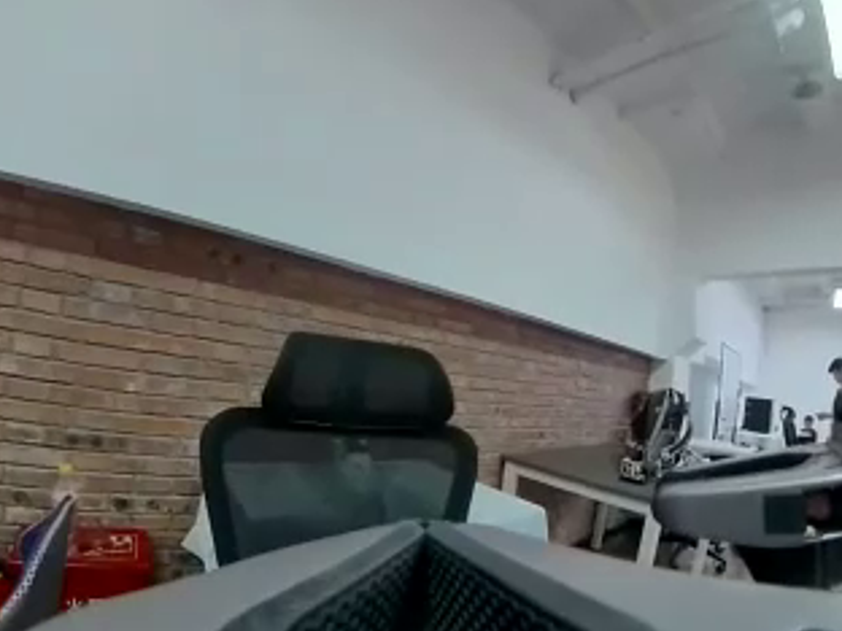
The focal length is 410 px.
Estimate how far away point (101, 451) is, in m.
0.92
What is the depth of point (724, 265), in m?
2.64
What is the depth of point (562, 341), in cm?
214.2
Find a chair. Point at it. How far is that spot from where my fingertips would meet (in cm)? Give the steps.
Where the fingertips would meet: pixel (440, 516), depth ≈ 11.0 cm
Chair: pixel (338, 448), depth ≈ 68.9 cm
Forward = object depth − fingertip depth = 68.9 − 11.0 = 57.9 cm
Right of the fingertips ≈ -13.6 cm
Down from the fingertips ≈ 15.6 cm
Distance = √(forward² + right² + down²) = √(57.9² + (-13.6)² + 15.6²) = 61.5 cm
